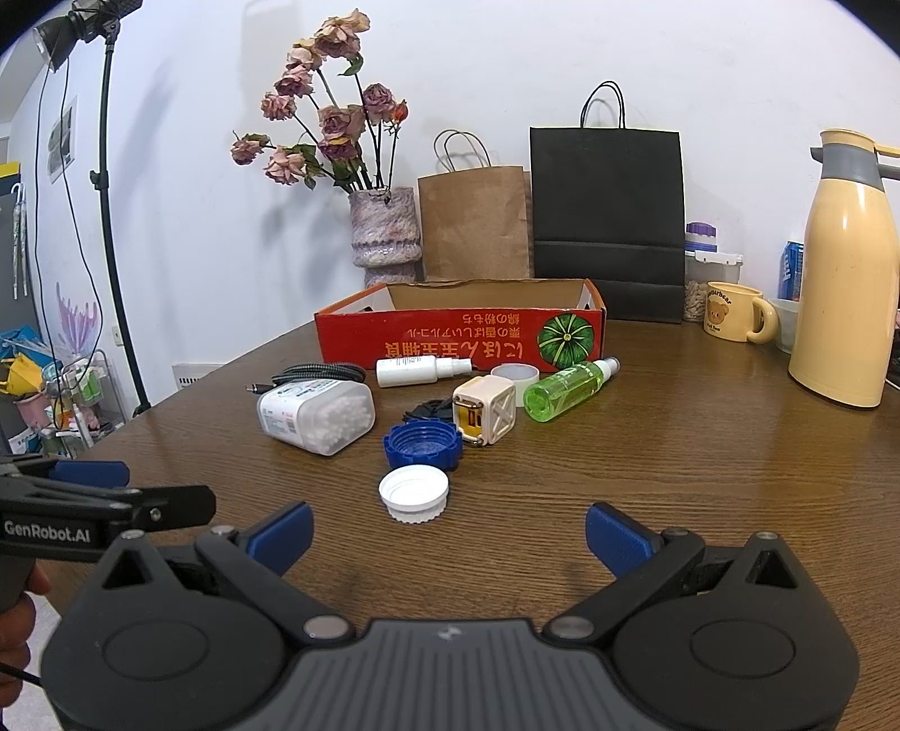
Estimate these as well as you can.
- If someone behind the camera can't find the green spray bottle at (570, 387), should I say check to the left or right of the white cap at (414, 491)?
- right
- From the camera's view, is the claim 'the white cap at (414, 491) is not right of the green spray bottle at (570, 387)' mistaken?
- no
